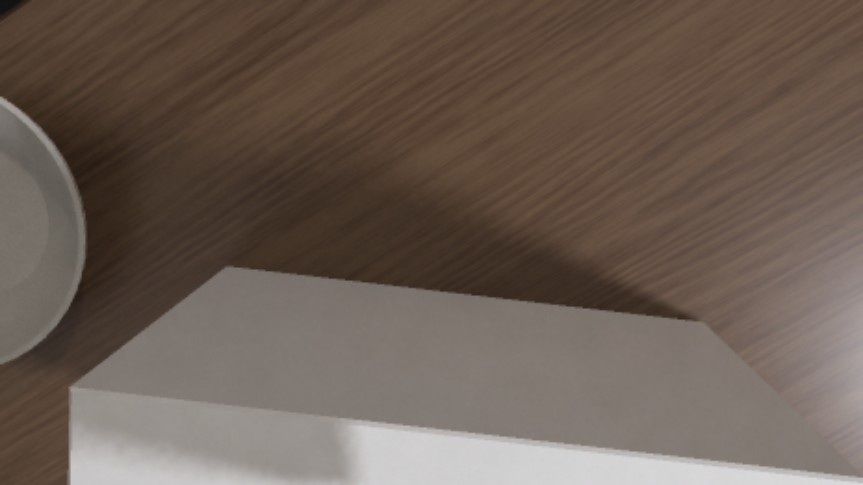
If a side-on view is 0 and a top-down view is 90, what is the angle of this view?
80°
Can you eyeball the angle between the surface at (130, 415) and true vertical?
90°
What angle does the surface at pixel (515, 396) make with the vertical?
0°
